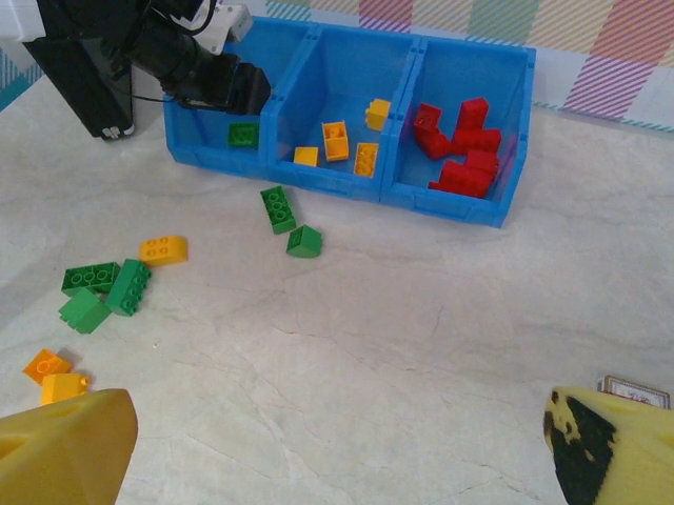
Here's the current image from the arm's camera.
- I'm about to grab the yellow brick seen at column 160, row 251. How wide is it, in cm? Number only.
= 3.6
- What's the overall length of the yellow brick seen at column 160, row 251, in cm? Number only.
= 5.6
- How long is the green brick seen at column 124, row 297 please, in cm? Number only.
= 6.8
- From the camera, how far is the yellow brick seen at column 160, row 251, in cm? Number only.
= 52.4
